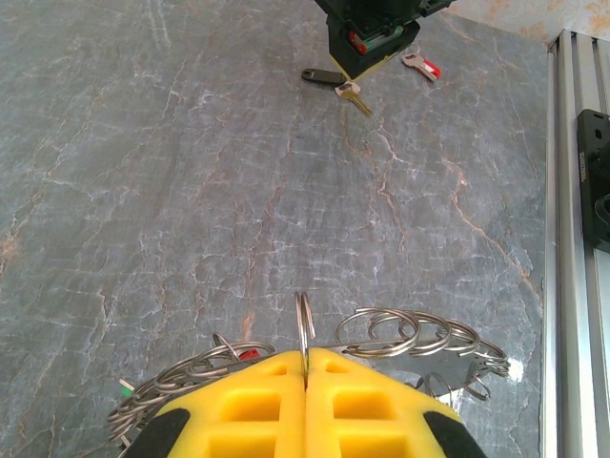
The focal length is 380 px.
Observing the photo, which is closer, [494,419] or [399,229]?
[494,419]

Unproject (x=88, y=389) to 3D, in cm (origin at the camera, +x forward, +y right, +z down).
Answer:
(20.8, -11.9, 8.9)

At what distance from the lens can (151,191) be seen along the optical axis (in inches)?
11.44

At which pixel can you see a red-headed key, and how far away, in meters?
(422, 65), 0.437 meters

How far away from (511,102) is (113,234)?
433 millimetres

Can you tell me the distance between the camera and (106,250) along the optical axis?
0.845 ft

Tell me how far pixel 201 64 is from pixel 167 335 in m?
0.290

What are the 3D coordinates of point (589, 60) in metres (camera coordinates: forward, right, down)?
(0.506, 0.393, -0.230)

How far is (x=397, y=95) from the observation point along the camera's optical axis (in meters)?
0.404

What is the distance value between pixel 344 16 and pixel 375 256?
0.598 ft

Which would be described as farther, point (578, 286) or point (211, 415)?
point (578, 286)

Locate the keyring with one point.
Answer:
(304, 319)

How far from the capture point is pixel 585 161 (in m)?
0.369

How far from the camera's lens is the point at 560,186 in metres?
0.354

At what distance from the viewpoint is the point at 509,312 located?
26.9 cm

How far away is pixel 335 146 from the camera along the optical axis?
0.346 metres

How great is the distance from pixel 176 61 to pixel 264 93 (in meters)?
0.101

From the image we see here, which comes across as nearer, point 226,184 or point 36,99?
point 226,184

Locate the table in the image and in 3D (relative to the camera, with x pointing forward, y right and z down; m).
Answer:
(191, 191), at (0.295, -0.086, -0.030)

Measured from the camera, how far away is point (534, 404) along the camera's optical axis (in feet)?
0.768
